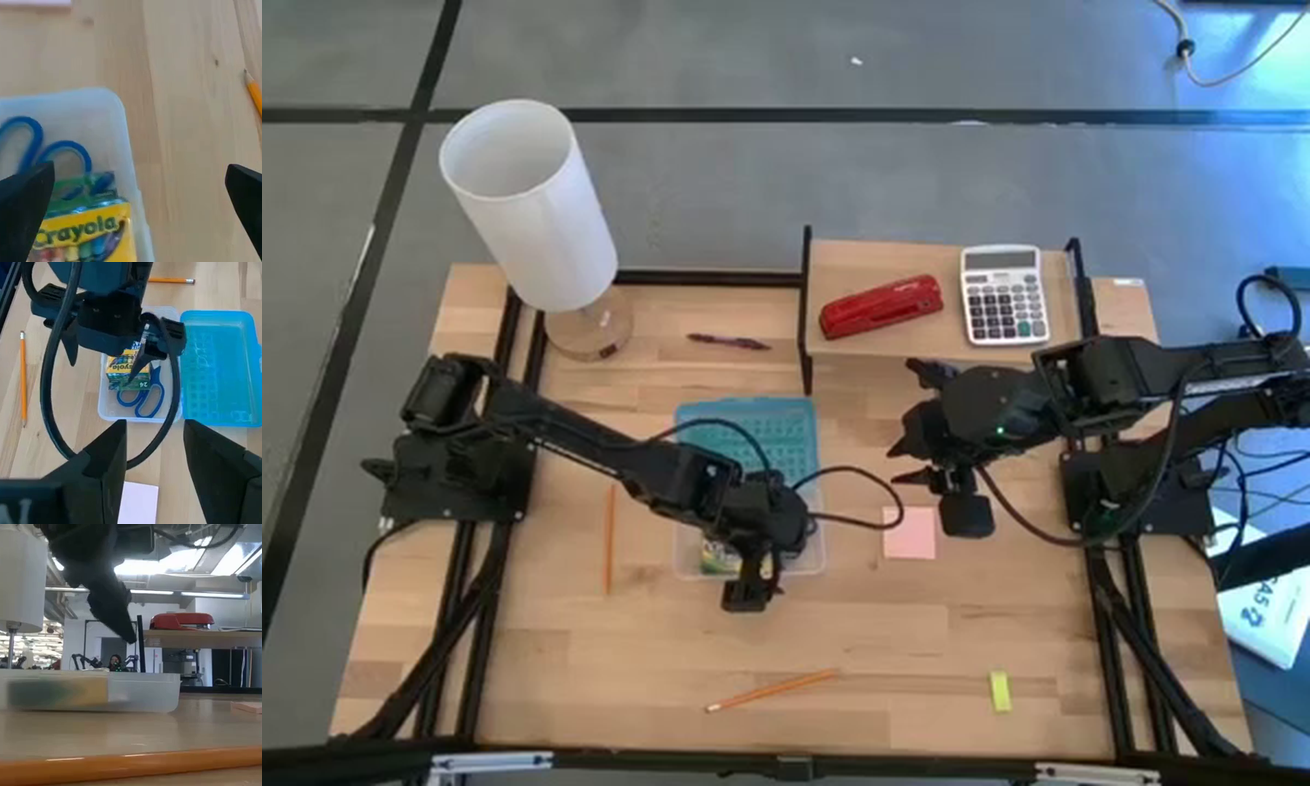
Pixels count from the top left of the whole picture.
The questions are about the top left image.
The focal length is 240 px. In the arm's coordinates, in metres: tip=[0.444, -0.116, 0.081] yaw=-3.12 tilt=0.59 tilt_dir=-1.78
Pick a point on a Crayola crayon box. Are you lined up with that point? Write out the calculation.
Crayola crayon box: pixel (81, 237)
Where the gripper would land: (118, 179)
Offset right in the picture ~ -0.027 m
Offset up in the picture ~ -0.034 m
Picture right, in the arm's axes = (cos(yaw), sin(yaw)) = (cos(-3.12), sin(-3.12)) = (-1.000, -0.022)
Picture up, in the arm's axes = (-sin(yaw), cos(yaw)) = (0.022, -1.000)
Move = offset right * picture right + offset up * picture up = -0.027 * (-1.000, -0.022) + (-0.034) * (0.022, -1.000) = (0.026, 0.035) m
Target = tip + move = (0.444, -0.116) + (0.026, 0.035) = (0.470, -0.081) m
Length of the move = sqrt(0.026**2 + 0.035**2) = 0.044 m
Lined up (within 0.02 m)? 0.044 >= 0.02, so no
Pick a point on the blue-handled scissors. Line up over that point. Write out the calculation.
Blue-handled scissors: pixel (34, 156)
Where the gripper would land: (118, 179)
Offset right in the picture ~ -0.063 m
Offset up in the picture ~ 0.016 m
Picture right, in the arm's axes = (cos(yaw), sin(yaw)) = (cos(-3.12), sin(-3.12)) = (-1.000, -0.022)
Picture up, in the arm's axes = (-sin(yaw), cos(yaw)) = (0.022, -1.000)
Move = offset right * picture right + offset up * picture up = -0.063 * (-1.000, -0.022) + 0.016 * (0.022, -1.000) = (0.063, -0.015) m
Target = tip + move = (0.444, -0.116) + (0.063, -0.015) = (0.507, -0.131) m
Length of the move = sqrt(0.063**2 + (-0.015)**2) = 0.065 m
Already lined up (within 0.02 m)? 0.065 >= 0.02, so no
